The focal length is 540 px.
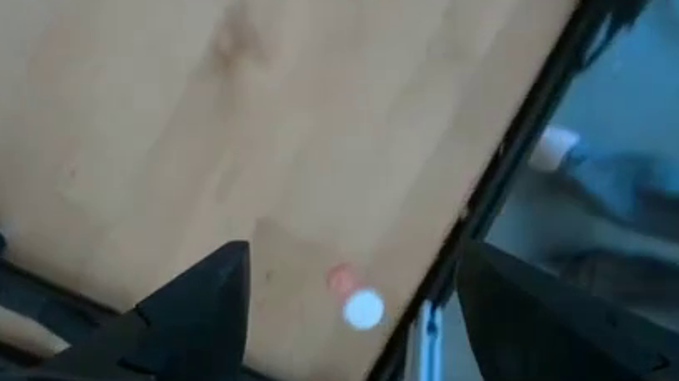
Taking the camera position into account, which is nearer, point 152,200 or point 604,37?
point 152,200

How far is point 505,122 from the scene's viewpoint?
44.7 cm

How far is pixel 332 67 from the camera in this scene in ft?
1.30

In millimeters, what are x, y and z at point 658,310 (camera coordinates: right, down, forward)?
(683, 258, 1218)

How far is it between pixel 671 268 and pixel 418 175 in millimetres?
1057

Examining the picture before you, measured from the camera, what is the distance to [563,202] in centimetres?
150.2

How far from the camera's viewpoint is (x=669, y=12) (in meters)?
1.49

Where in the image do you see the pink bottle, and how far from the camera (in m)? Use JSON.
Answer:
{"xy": [355, 306], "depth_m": 0.369}

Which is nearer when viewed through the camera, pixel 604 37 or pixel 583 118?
pixel 604 37

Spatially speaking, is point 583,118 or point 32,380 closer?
point 32,380

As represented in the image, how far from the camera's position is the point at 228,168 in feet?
1.27

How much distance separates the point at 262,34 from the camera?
1.232 ft

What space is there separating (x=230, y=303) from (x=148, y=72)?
312mm

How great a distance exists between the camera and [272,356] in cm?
42.8

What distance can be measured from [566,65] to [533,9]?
0.179 feet

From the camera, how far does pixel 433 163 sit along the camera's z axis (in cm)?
43.4

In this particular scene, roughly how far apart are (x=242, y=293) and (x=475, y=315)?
3.9cm

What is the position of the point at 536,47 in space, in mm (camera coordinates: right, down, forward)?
(157, -115, 441)
